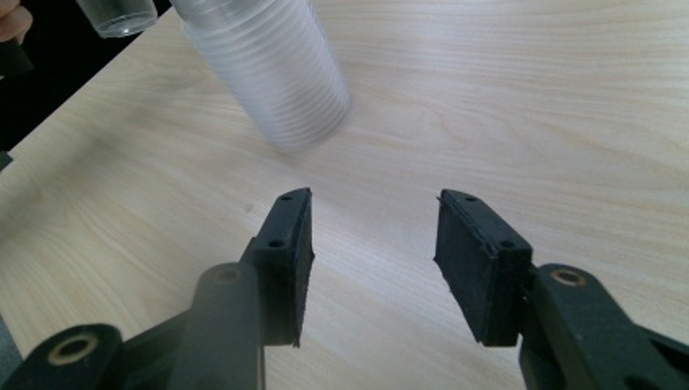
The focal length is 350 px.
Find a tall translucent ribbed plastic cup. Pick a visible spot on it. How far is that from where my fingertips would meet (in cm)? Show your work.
Where the fingertips would meet: pixel (371, 215), depth: about 11.2 cm
Tall translucent ribbed plastic cup: pixel (259, 41), depth: about 18.1 cm
Ahead = object depth - fingertip depth = 18.1 - 11.2 = 6.9 cm
Right of the fingertips: about -5.2 cm
Down from the fingertips: about -8.5 cm
Straight-line distance = sqrt(ahead^2 + right^2 + down^2) = sqrt(6.9^2 + (-5.2)^2 + (-8.5)^2) = 12.1 cm
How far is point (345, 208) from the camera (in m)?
0.200
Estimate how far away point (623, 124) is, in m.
0.169
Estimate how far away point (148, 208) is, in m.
0.266
